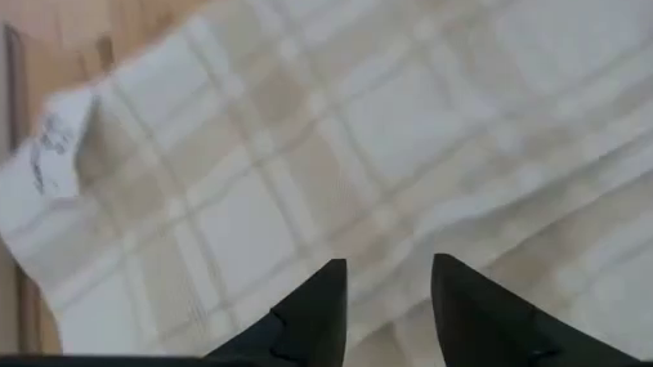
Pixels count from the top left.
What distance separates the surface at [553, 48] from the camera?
Its depth is about 6.1 in.

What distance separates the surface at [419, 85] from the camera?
Its depth is about 6.7 in.

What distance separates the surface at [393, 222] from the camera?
Its depth is about 6.3 in.

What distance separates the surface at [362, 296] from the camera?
Its depth is about 6.2 in.

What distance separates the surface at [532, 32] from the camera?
Its depth is about 6.2 in.

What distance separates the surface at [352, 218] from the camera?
Its depth is about 6.6 in.

